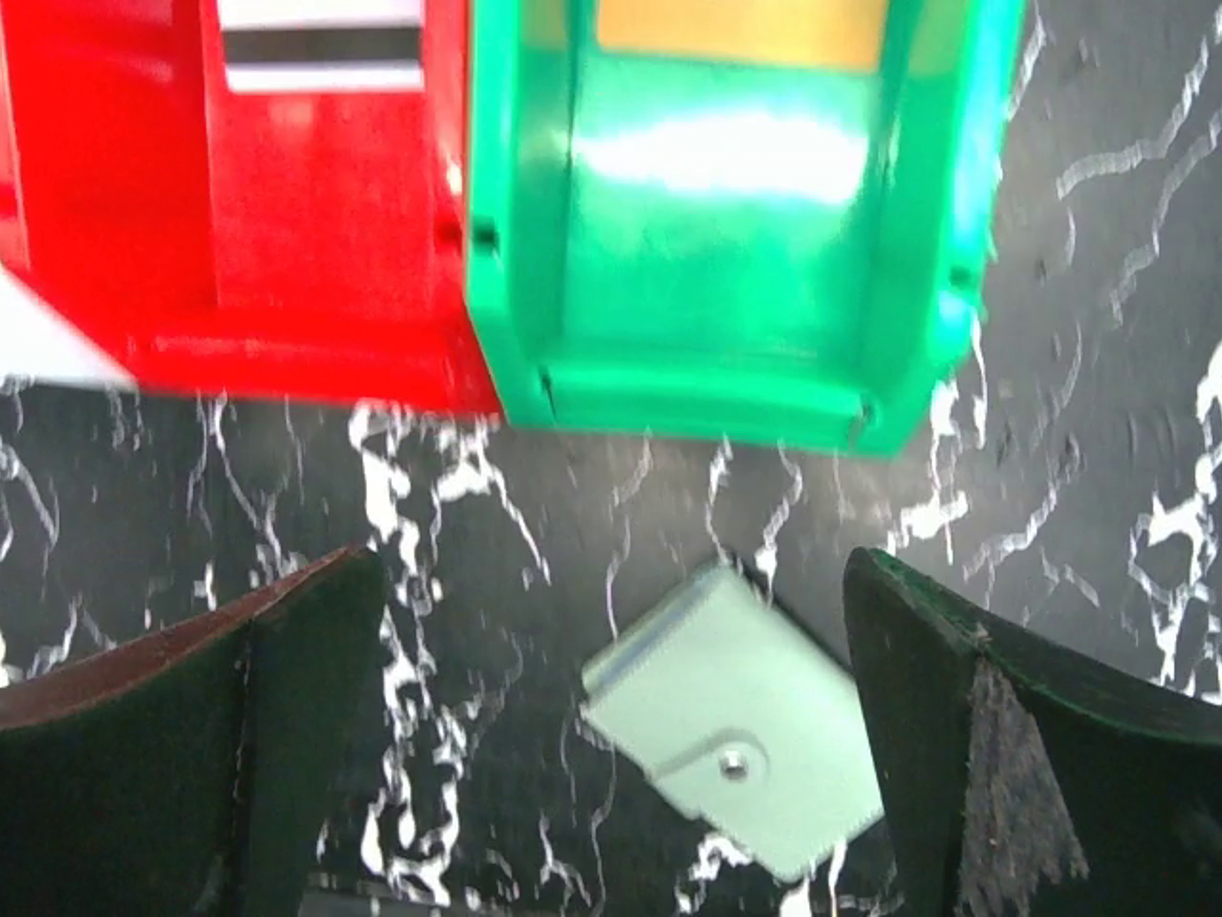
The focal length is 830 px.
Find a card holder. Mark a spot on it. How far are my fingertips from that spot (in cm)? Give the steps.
Where the fingertips would meet: pixel (606, 565), depth ≈ 14.9 cm
Card holder: pixel (718, 702), depth ≈ 29.4 cm
Forward = object depth - fingertip depth = 29.4 - 14.9 = 14.5 cm
Right of the fingertips ≈ 3.2 cm
Down from the fingertips ≈ 6.6 cm
Distance = sqrt(forward^2 + right^2 + down^2) = sqrt(14.5^2 + 3.2^2 + 6.6^2) = 16.2 cm
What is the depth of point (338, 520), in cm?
30.7
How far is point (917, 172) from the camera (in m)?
0.221
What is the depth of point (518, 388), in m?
0.235
